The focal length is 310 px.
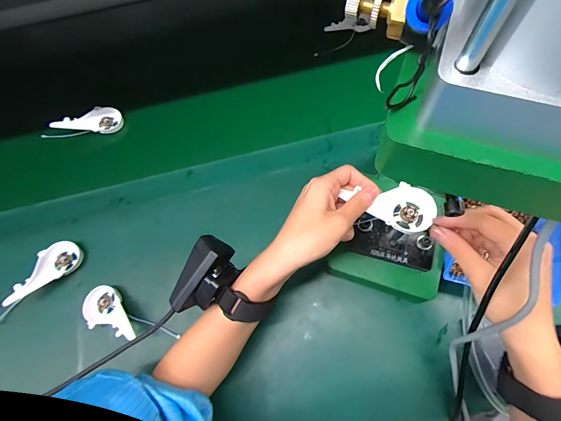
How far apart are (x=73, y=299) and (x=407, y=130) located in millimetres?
481

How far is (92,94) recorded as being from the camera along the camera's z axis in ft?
3.587

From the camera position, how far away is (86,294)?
1.440 ft

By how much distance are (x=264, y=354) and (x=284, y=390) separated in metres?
0.047

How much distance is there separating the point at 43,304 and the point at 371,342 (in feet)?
1.442

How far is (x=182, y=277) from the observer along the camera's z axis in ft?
0.991

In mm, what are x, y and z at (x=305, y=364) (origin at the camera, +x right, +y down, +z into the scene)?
(31, 186, 377)

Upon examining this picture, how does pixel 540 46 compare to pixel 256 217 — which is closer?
pixel 540 46

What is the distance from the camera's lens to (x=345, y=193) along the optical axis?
307 mm

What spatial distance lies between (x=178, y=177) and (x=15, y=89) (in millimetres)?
835

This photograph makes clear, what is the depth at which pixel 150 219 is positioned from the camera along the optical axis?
1.533 ft

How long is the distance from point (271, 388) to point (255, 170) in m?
0.284

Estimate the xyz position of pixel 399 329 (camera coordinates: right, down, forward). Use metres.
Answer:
(0.146, 0.144, 0.372)

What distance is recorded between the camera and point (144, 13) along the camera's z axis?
97.2 cm

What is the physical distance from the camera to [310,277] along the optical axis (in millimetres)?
404

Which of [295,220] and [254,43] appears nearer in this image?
[295,220]

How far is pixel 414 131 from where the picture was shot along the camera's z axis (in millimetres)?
127

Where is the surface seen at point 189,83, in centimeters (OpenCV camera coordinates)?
(-36.3, -50.8, 129.2)

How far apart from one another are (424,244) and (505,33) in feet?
0.953

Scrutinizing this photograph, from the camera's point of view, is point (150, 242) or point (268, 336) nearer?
point (268, 336)

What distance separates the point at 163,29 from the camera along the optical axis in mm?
1061

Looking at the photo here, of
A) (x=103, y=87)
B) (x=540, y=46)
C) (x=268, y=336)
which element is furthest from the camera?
(x=103, y=87)

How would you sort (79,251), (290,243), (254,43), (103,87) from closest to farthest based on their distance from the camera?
(290,243), (79,251), (103,87), (254,43)
